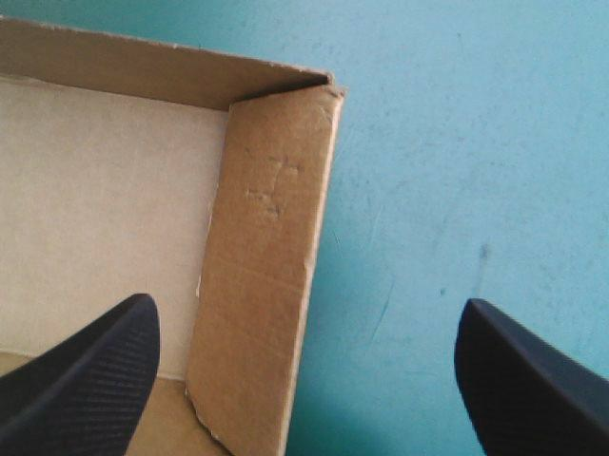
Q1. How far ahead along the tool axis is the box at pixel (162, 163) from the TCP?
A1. roughly 18.9 centimetres

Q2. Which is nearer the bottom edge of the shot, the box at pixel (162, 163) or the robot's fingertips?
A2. the robot's fingertips

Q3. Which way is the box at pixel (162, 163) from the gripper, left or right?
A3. left

